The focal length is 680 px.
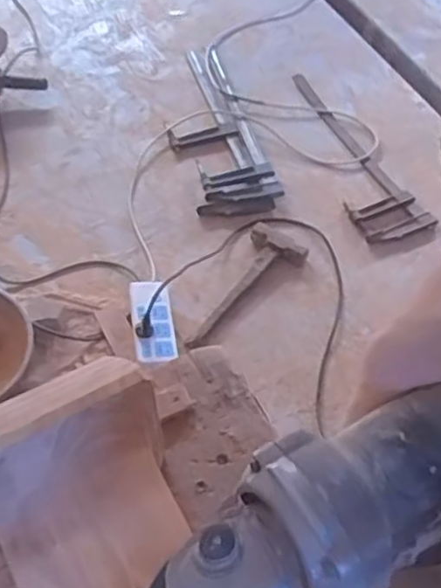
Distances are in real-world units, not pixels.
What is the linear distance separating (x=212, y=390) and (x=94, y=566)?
0.617 feet

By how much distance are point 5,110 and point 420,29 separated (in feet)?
3.790

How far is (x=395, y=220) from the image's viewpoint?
156.2cm

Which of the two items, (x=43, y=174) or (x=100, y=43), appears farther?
(x=100, y=43)

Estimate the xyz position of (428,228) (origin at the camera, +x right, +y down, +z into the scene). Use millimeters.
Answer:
(474, -149, 1539)

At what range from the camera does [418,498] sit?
0.904 feet

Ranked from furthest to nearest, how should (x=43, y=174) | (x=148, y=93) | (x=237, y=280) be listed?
(x=148, y=93) > (x=43, y=174) > (x=237, y=280)

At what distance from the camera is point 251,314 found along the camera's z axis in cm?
140.4

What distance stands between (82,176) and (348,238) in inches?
24.83

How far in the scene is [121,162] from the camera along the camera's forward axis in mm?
1622

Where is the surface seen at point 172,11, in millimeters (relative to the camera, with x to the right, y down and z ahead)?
(-136, -808, 1993)

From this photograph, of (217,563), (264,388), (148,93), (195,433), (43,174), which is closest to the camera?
(217,563)

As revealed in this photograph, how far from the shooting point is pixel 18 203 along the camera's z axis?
61.10 inches

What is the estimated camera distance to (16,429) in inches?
14.77

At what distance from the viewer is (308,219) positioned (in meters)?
1.554

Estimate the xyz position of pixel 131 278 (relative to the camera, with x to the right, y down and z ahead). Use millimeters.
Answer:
(-188, -33, 1449)

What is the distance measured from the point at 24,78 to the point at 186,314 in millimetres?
791

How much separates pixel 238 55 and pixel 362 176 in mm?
532

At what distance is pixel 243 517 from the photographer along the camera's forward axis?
28.3cm

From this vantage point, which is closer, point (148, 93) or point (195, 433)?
point (195, 433)

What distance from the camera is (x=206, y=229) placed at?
1.524m

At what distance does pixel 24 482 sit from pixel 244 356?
38.79 inches
